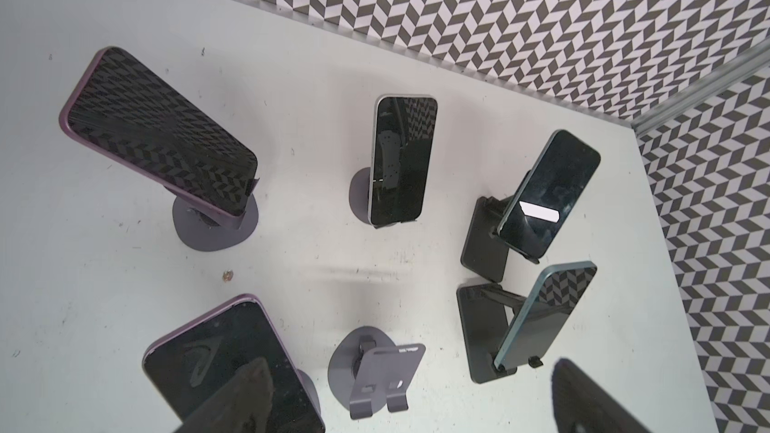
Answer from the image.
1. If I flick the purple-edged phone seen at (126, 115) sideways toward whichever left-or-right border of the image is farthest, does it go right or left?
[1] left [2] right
[2] right
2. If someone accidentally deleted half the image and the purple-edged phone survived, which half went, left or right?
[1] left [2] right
[2] right
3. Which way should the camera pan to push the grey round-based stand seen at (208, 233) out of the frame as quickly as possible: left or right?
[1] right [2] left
[1] right
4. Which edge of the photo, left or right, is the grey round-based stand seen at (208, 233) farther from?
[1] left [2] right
[2] right
